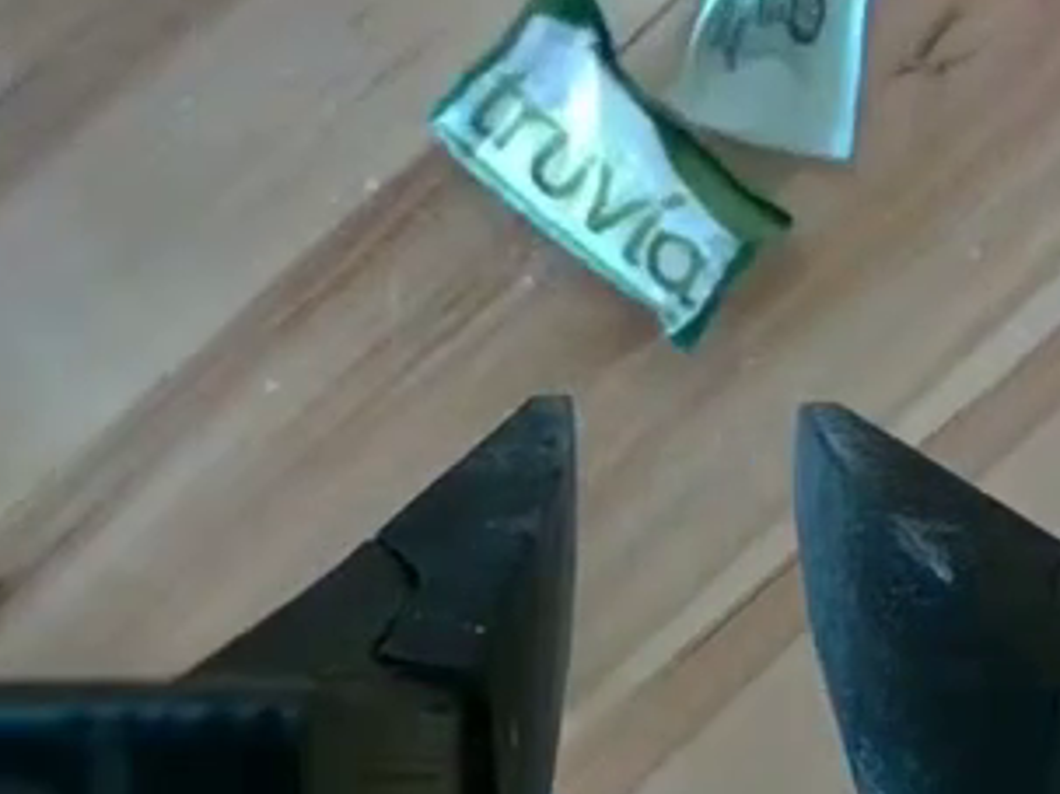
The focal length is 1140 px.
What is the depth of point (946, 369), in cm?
18.2
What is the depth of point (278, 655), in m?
0.061
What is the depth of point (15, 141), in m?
0.152
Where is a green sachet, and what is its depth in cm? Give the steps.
Pixel: (543, 120)
Edges: (497, 46), (750, 262)
Size in pixels = sqrt((750 - 497)^2 + (262 - 46)^2) = 333 px
Real size: about 4.7 cm
Distance from the camera = focal length * real size / size in pixels = 1140 * 4.7 / 333 = 16.1 cm
